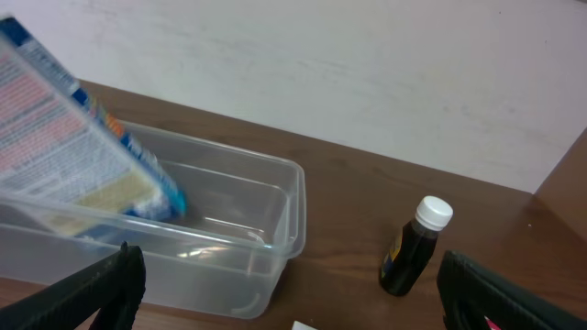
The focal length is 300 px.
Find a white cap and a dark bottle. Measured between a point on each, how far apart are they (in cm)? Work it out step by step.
White cap: pixel (435, 210), depth ≈ 27.8 cm
Dark bottle: pixel (410, 252), depth ≈ 29.5 cm
Difference across the image ≈ 4.8 cm
Depth difference = 29.5 - 27.8 = 1.7 cm
Straight-line distance = √(difference across the image² + depth difference²) = √(4.8² + 1.7²) = 5.1 cm
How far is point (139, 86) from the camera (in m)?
0.585
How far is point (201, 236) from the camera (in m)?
0.191
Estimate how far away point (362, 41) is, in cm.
52.6
